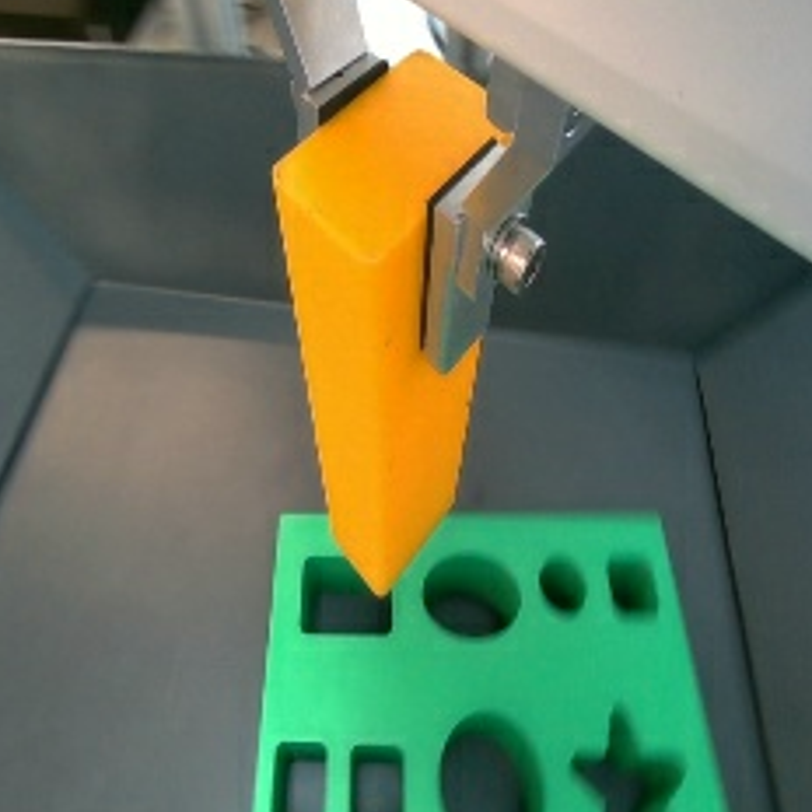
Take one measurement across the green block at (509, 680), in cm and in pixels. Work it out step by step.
Real size ≈ 22.7 cm
Opposite edges: (267, 680), (694, 680)
Size in pixels = 694 - 267 = 427 px
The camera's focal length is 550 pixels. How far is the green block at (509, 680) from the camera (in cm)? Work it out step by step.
Depth = focal length × real size / size in pixels = 550 × 22.7 / 427 = 29.2 cm
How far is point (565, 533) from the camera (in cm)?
32.4
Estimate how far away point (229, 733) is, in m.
0.329
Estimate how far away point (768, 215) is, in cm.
6.5
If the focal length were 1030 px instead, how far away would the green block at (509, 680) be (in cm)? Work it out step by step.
Depth = focal length × real size / size in pixels = 1030 × 22.7 / 427 = 54.8 cm
